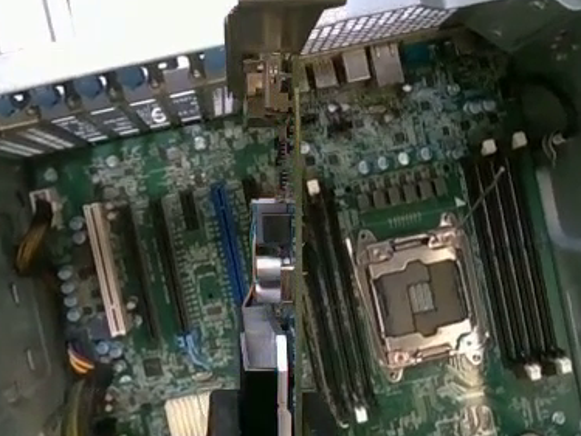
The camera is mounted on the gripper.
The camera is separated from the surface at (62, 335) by 0.384 m.
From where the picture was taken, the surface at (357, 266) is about 0.405 m away.
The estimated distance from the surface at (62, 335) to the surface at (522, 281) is 0.303 m.
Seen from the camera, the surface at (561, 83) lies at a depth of 0.374 m.
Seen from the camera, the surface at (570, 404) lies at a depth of 0.423 m.
